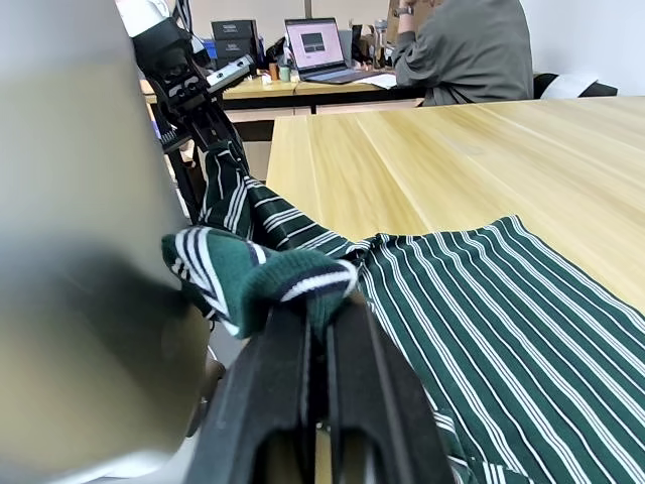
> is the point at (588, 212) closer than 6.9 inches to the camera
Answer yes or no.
No
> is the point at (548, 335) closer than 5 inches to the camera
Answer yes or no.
No
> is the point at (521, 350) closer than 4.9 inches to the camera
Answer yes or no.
No
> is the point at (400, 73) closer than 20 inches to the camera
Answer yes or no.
No
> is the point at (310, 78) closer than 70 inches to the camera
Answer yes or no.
Yes
